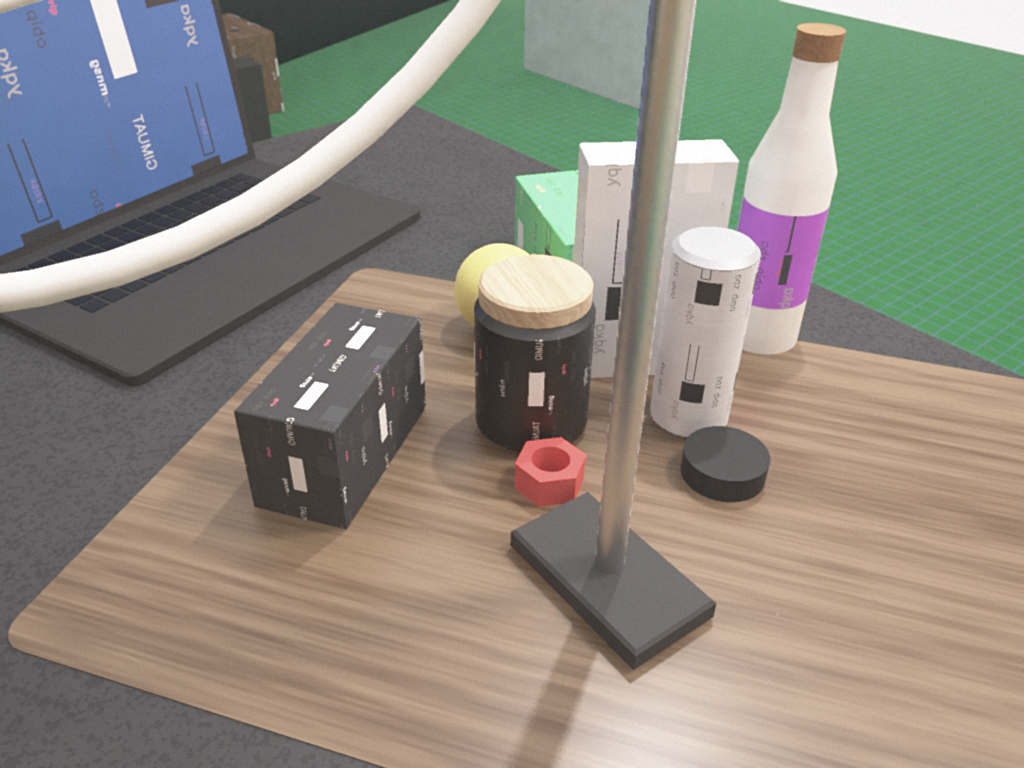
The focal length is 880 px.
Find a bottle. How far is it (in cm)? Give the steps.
Position in the image: (791, 191)
Opposite edges: (752, 352), (824, 24)
Apparent size = √((824 − 752)² + (352 − 24)²) = 336 px
Actual size ≈ 23.4 cm
Depth = focal length × actual size / apparent size = 880 × 23.4 / 336 = 61.3 cm
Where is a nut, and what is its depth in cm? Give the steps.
Position in the image: (549, 460)
Opposite edges: (515, 472), (583, 472)
Apparent size = 583 − 515 = 68 px
Actual size ≈ 4.1 cm
Depth = focal length × actual size / apparent size = 880 × 4.1 / 68 = 53.1 cm
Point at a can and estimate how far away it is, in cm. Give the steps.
Position in the image: (703, 328)
Opposite edges: (679, 436), (720, 228)
Apparent size = √((720 − 679)² + (436 − 228)²) = 212 px
Actual size ≈ 13.8 cm
Depth = focal length × actual size / apparent size = 880 × 13.8 / 212 = 57.3 cm
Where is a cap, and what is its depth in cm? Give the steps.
Position in the image: (725, 464)
Opposite edges: (682, 455), (767, 472)
Apparent size = √((767 − 682)² + (472 − 455)²) = 87 px
Actual size ≈ 5.2 cm
Depth = focal length × actual size / apparent size = 880 × 5.2 / 87 = 52.6 cm
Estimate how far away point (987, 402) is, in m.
0.63
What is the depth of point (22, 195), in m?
0.75
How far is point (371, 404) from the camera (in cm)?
51.8
